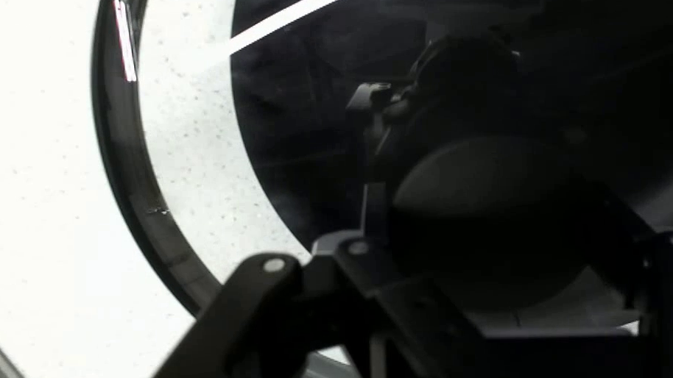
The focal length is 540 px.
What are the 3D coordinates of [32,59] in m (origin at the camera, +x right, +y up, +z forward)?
(-0.173, 0.075, 0.321)

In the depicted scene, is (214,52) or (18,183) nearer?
(214,52)

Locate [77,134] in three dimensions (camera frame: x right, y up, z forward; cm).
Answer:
(-15.7, 3.4, 34.2)

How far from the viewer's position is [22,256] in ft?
1.304

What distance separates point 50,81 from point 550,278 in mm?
301

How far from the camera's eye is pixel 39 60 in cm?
32.0

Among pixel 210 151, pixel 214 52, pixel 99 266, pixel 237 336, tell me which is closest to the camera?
pixel 237 336

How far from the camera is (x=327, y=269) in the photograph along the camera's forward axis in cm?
12.2

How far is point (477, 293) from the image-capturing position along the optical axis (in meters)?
0.151

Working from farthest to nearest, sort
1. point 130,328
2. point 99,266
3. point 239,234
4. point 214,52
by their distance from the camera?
point 130,328 → point 99,266 → point 239,234 → point 214,52

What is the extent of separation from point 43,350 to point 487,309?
1.325ft

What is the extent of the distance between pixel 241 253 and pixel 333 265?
0.257 meters

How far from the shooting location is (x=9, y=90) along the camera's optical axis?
13.10 inches

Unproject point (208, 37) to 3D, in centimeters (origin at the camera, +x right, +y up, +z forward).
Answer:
(-7.0, 8.4, 29.8)

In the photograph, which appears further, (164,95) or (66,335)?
(66,335)

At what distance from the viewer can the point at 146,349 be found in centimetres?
42.9

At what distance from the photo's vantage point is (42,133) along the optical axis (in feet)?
1.131

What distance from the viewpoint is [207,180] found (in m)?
0.346

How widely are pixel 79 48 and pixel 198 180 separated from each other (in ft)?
0.327

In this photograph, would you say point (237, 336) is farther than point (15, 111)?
No

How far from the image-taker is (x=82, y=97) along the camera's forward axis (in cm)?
32.8

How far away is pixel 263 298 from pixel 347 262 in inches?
0.77

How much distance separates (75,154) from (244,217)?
0.110 metres
